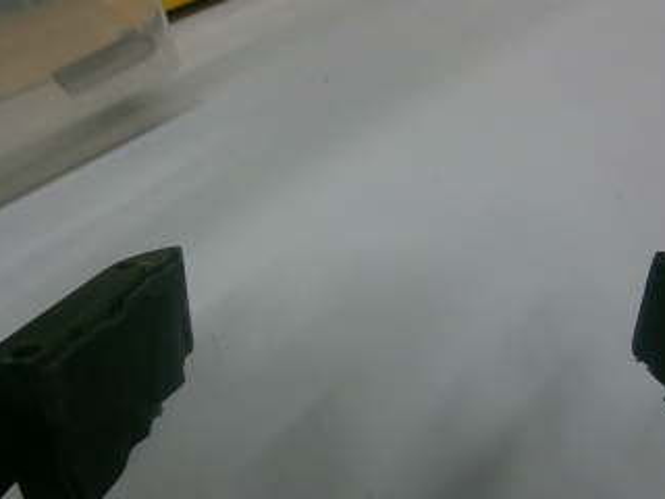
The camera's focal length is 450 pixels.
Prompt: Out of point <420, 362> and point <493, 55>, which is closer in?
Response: point <420, 362>

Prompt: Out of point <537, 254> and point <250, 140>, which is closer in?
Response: point <537, 254>

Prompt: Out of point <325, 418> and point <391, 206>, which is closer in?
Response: point <325, 418>

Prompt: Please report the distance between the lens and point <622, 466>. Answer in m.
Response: 0.115 m

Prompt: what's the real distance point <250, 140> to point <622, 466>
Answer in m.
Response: 0.173 m

